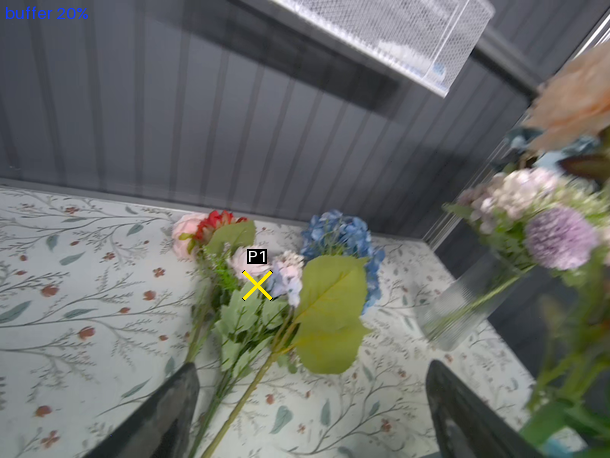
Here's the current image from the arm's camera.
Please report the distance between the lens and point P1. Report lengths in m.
About 0.324 m from the camera.

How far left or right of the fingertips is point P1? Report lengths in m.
0.064 m left, more or less.

